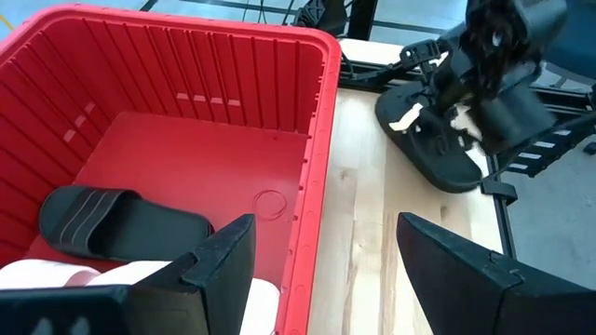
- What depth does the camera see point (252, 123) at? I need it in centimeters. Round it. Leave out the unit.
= 58
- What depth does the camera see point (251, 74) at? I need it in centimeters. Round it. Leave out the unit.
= 49
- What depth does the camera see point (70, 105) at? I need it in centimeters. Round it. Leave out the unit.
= 49
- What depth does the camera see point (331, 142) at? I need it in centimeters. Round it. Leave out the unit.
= 58
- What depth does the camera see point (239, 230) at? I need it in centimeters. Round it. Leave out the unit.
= 9
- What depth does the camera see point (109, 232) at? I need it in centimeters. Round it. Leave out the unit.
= 42
